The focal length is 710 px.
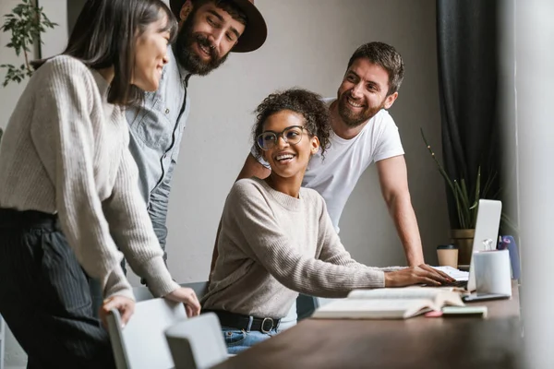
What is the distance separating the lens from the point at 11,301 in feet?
4.58

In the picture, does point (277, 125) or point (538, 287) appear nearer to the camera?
point (538, 287)

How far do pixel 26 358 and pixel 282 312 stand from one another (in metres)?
2.39

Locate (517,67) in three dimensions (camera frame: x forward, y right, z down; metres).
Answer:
(0.48, 0.16, -0.08)

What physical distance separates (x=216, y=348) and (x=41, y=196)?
58cm

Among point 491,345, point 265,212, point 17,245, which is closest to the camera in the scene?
point 491,345

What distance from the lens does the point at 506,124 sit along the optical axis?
336 cm

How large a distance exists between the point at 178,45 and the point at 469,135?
1.57 metres

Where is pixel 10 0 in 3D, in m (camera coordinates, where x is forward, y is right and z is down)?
(3.86, -1.44, -1.00)

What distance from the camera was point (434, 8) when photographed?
377 centimetres

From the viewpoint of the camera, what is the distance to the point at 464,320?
1180mm

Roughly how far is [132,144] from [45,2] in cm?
187

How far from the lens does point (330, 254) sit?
215 centimetres

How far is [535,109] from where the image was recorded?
0.42m

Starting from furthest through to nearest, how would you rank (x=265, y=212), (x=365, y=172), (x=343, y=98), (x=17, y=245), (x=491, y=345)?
(x=365, y=172) → (x=343, y=98) → (x=265, y=212) → (x=17, y=245) → (x=491, y=345)

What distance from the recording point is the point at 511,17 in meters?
0.56

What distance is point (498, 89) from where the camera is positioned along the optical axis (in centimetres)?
338

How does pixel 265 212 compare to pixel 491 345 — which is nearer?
pixel 491 345

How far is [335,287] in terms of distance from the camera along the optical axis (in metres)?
1.78

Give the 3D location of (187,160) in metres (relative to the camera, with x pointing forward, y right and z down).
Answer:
(3.98, -0.50, -0.13)

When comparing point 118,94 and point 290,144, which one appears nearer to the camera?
point 118,94

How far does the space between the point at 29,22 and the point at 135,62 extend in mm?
2290

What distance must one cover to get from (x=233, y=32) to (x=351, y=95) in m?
0.49
